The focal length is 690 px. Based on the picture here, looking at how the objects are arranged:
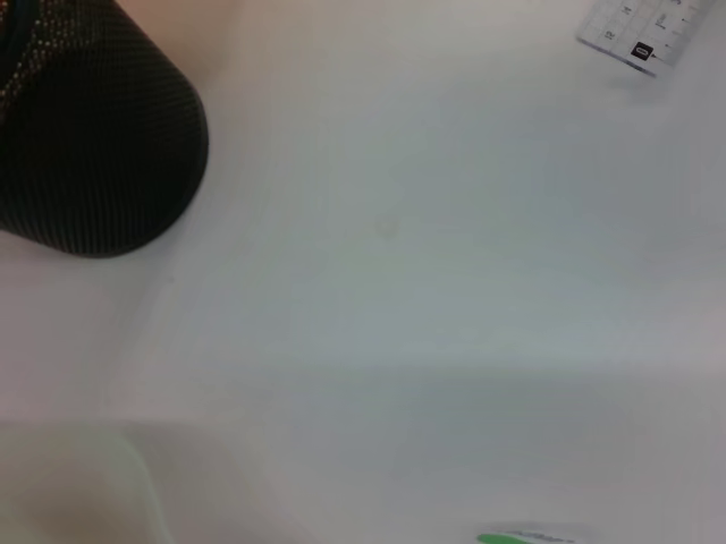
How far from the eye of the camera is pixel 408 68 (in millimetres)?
237

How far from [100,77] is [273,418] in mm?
115

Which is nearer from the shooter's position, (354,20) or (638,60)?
(638,60)

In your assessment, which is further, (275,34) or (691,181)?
(275,34)

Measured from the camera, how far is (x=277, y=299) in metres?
0.232

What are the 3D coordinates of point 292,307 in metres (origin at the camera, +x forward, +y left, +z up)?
(0.230, 0.021, -0.011)

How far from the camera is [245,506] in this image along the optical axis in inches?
8.72

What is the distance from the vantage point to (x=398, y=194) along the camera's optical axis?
23.0cm

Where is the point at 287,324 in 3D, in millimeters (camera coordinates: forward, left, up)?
(229, 22, -17)

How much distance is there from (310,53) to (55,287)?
0.123 metres

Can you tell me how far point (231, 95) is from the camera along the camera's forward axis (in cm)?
24.8

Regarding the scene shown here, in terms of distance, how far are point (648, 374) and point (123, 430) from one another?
0.551 ft

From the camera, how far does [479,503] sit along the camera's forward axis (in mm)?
209

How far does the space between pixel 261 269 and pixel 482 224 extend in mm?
75

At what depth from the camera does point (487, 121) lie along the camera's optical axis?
22.9cm

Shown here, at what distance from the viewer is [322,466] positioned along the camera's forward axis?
0.719 ft

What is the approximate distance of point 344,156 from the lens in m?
0.236

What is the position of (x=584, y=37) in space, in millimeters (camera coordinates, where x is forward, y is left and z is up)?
(208, -69, 71)

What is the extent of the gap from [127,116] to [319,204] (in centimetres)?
6.8

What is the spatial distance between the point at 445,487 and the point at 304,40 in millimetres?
159

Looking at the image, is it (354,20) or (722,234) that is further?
(354,20)
